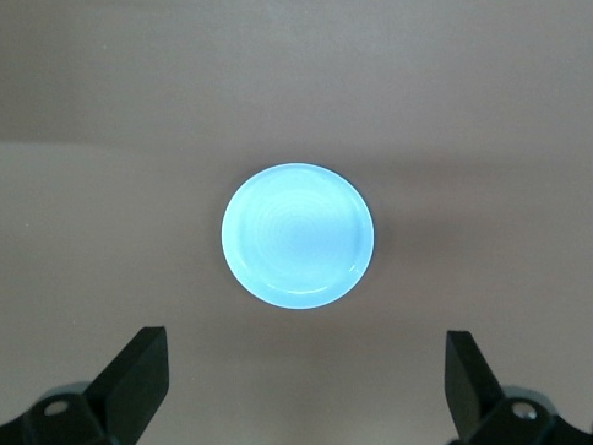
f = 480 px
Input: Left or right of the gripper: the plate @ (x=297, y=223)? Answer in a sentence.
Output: Relative to my fingers, the plate @ (x=297, y=223) is on my left.
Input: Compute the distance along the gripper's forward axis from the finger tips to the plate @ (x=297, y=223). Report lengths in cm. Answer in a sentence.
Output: The forward distance from the fingertips along the gripper's axis to the plate @ (x=297, y=223) is 42.3 cm.
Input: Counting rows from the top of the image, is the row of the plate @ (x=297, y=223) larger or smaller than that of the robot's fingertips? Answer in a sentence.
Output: The row number is smaller for the plate @ (x=297, y=223).
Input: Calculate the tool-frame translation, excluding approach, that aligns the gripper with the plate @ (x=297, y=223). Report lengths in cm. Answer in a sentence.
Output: The in-plane displacement from the gripper axis to the plate @ (x=297, y=223) amounts to 4.2 cm to the left and 5.6 cm down.
